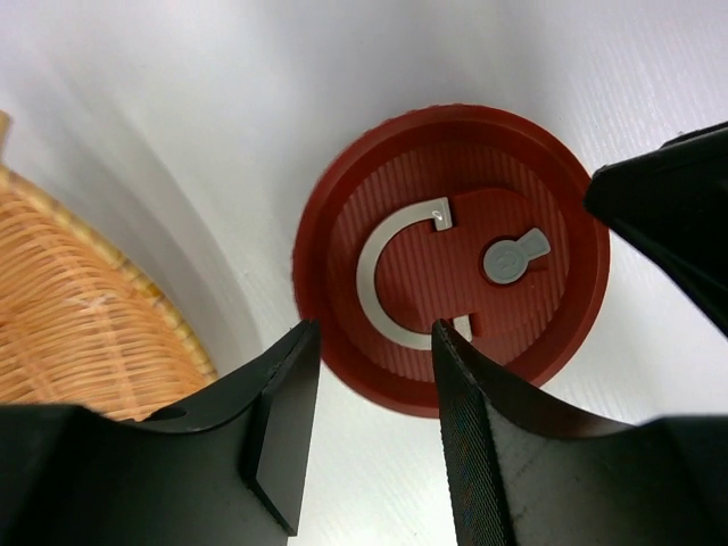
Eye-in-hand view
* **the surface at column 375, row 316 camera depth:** 160 mm
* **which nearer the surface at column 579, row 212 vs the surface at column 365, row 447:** The surface at column 579, row 212
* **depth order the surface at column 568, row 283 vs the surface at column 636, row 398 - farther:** The surface at column 636, row 398
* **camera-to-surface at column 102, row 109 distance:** 196 mm
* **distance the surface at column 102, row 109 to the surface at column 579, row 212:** 205 mm
